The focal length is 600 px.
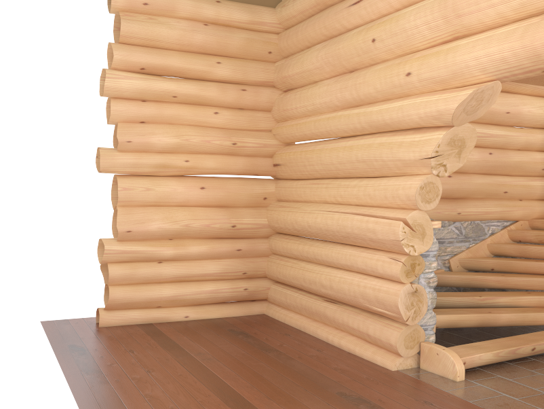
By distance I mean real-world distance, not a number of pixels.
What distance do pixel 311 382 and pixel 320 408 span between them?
26.4 inches

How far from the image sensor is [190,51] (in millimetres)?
8207

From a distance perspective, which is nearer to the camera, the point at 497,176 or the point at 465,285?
the point at 465,285

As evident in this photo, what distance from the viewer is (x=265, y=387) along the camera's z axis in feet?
17.9

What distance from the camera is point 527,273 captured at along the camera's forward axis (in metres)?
7.80

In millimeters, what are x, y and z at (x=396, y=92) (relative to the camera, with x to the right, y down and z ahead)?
(1272, -1139, 6138)

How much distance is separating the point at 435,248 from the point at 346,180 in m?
1.46

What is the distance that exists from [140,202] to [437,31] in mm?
4358

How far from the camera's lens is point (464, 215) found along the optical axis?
312 inches

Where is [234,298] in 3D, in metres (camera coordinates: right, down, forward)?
(-0.53, 1.34, 8.54)

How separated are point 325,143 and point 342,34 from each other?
1329mm

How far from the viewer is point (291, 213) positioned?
796 cm

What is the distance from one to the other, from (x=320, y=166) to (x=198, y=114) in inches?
74.6

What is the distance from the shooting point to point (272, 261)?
8.63 m

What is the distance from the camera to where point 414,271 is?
6.04 m

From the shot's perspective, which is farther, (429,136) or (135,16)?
(135,16)

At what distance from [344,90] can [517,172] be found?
3118 mm

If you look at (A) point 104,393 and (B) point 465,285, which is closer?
(A) point 104,393

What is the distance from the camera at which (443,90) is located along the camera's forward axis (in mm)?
5591

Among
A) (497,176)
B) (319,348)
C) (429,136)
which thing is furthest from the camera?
(497,176)

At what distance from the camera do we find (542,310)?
7.11 metres

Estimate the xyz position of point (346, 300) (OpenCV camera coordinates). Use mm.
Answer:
(856, 1106, 6882)

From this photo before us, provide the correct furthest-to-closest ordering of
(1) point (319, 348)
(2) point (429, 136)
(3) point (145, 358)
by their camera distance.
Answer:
(1) point (319, 348), (3) point (145, 358), (2) point (429, 136)
